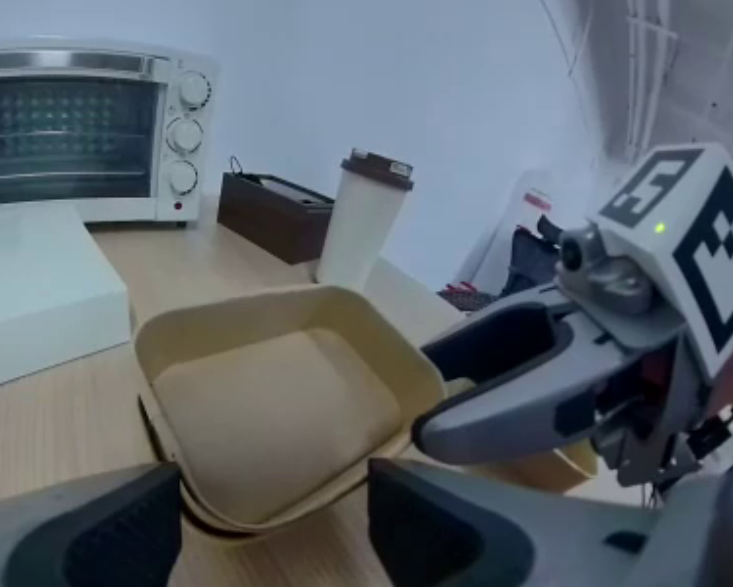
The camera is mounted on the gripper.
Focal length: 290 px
Could you tell me how far apart point <401, 402> and point <85, 202> really are? Round it. Somewhere around 45 centimetres.
Which of the two, point <405, 194> or point <401, 402>, is further from the camera? Point <405, 194> is the more distant one.
Would you say point <384, 347> is behind the tan container at <280, 411>, depth-wise, from the camera's view? yes
how far away is point <102, 456> from the camera in this shot
Round it. Maybe 12 centimetres.
Give me the depth of point <92, 114>. Round it. About 24 centimetres.
distance camera point <85, 202>
Round it. It's 27 centimetres away.
Estimate depth: point <161, 126>. Round it. Estimated at 31 centimetres.
